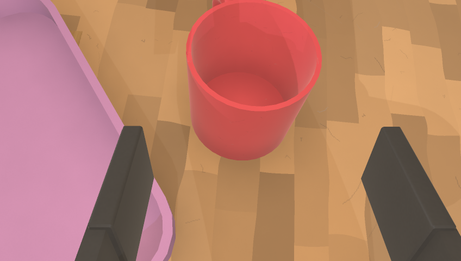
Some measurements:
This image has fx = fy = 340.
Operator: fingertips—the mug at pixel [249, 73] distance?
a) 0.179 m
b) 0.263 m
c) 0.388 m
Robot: a) 0.179 m
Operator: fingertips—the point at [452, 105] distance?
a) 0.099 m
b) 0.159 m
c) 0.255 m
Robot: c) 0.255 m
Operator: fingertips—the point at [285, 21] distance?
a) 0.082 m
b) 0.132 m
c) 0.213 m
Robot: b) 0.132 m
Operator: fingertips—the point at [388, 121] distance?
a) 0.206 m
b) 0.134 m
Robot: a) 0.206 m
